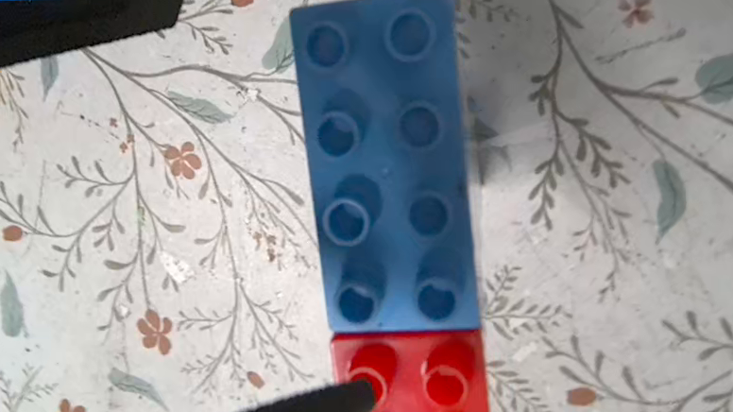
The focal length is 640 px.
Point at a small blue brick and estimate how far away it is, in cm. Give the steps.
Pixel: (374, 47)
Endpoints: (310, 171), (466, 158)
Size in pixels = sqrt((466 - 310)^2 + (171 - 158)^2) = 157 px
Actual size ≈ 3.1 cm
Distance from the camera = focal length * actual size / size in pixels = 640 * 3.1 / 157 = 12.6 cm
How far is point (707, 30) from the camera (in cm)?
21.3
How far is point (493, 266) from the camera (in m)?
0.242
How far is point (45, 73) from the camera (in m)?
0.271
